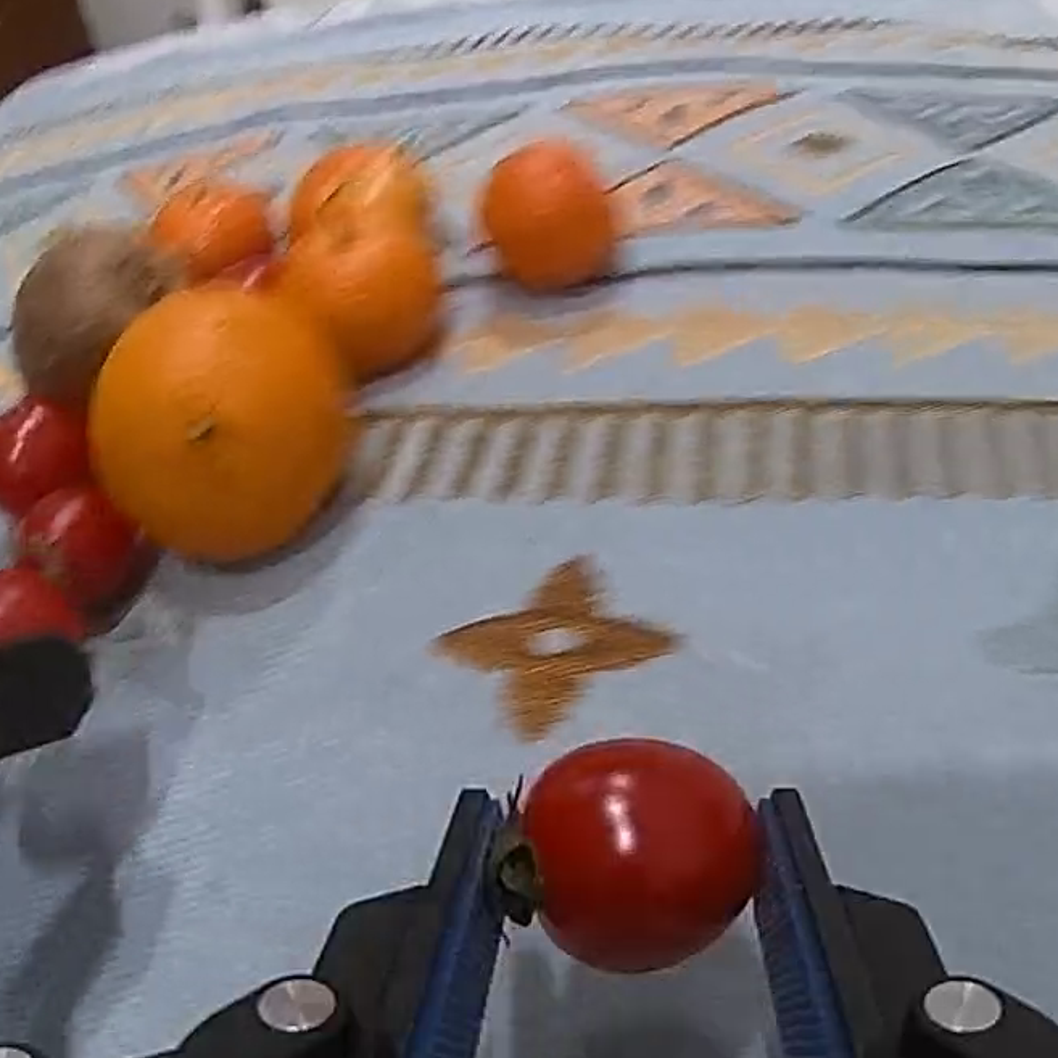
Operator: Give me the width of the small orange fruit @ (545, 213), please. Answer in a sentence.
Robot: The real-world width of the small orange fruit @ (545, 213) is close to 3 cm.
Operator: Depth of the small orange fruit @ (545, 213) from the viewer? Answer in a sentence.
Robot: The distance from the camera to the small orange fruit @ (545, 213) comes out to 24 cm.
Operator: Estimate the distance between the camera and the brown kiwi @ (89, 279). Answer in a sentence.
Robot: The brown kiwi @ (89, 279) has a depth from the camera of 21 cm.
